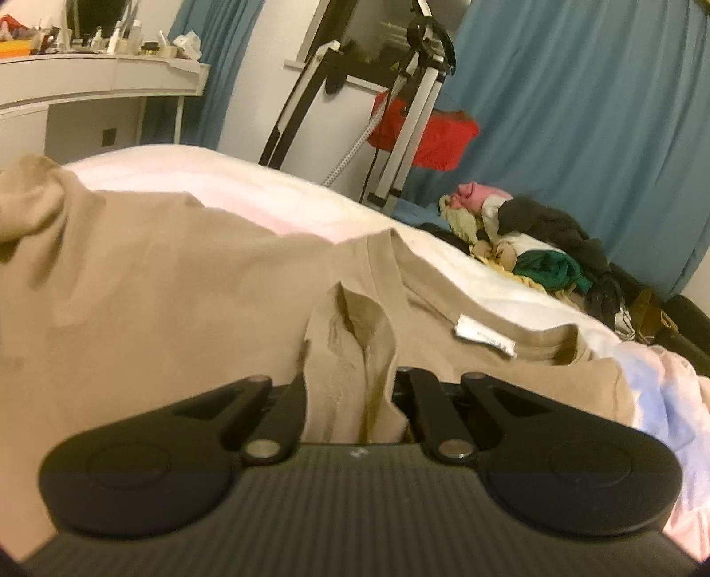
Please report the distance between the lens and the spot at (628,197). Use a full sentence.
The spot at (628,197) is at a depth of 110 cm.
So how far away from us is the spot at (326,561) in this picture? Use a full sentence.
From where the picture was taken, the spot at (326,561) is about 3 cm away.
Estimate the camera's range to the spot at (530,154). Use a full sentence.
From where the picture was taken, the spot at (530,154) is about 115 cm away.
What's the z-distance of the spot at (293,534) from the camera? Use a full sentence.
In camera coordinates, the spot at (293,534) has a depth of 4 cm.
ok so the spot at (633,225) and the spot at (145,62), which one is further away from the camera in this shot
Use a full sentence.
Between the spot at (633,225) and the spot at (145,62), the object deeper in the scene is the spot at (633,225).
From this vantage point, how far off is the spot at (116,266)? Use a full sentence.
Relative to the camera, the spot at (116,266) sits at a depth of 13 cm.
